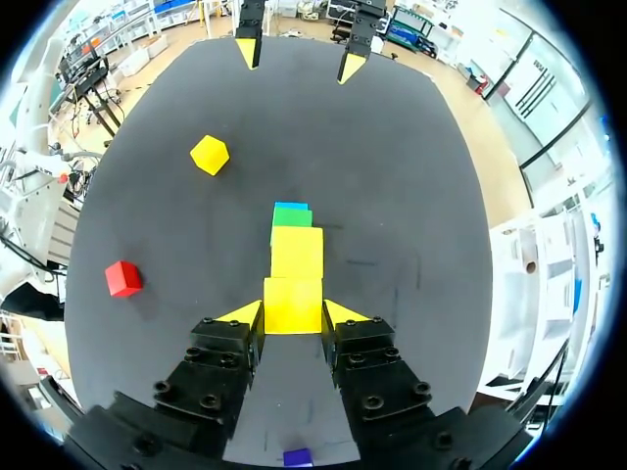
(1) Checking: how far is the spot at pixel <296, 117> from my camera right now in m? A rough figure will do.
Solution: 0.26 m
(2) The spot at pixel <257, 113> is further than the spot at pixel <205, 160> by how much in m? A rough figure will do.
Solution: 0.06 m
(3) Checking: how far is the spot at pixel <433, 350> from the spot at pixel <420, 371> in m? A rough figure will do.
Solution: 0.03 m
(4) Let me know the depth of the spot at pixel <433, 350>. Report lengths in m. A rough figure will do.
Solution: 0.18 m
(5) Which one is closer up, the spot at pixel <347, 139> or the spot at pixel <164, 293>?
Solution: the spot at pixel <164, 293>
(6) How far is the spot at pixel <420, 371> from where the picture was taken in m? A rough figure will do.
Solution: 0.18 m
